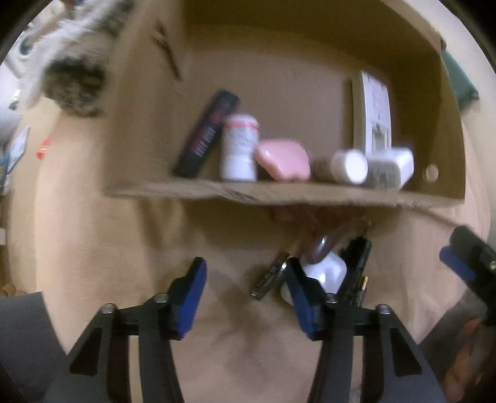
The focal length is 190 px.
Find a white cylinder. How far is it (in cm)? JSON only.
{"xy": [240, 130], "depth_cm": 12.6}
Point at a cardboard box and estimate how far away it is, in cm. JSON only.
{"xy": [290, 58], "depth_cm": 14.4}
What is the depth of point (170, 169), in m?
0.14
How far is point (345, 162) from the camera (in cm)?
12.1
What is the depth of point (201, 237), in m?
0.14
